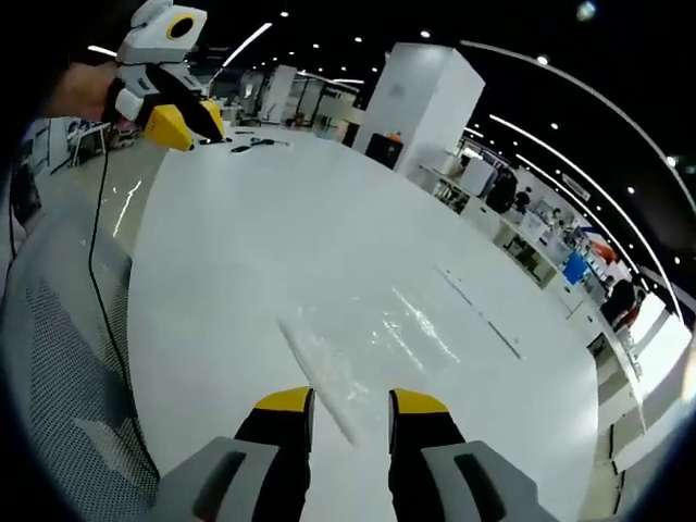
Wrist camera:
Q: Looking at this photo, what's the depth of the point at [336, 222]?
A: Estimated at 0.501 metres.
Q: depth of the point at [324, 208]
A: Around 0.539 metres.
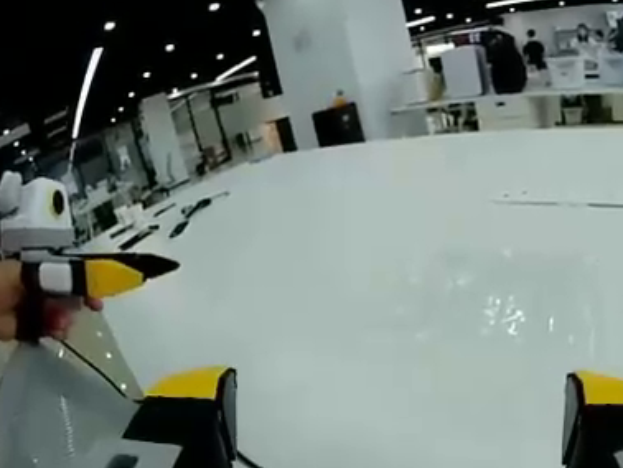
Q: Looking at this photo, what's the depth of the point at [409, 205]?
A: Estimated at 0.642 metres.
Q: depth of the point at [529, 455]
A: Around 0.165 metres.
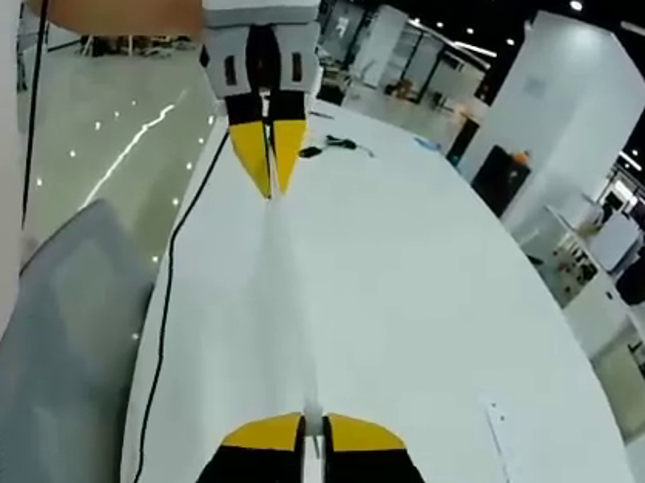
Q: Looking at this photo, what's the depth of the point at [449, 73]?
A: Estimated at 5.562 metres.
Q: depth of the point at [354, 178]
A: Around 1.001 metres.
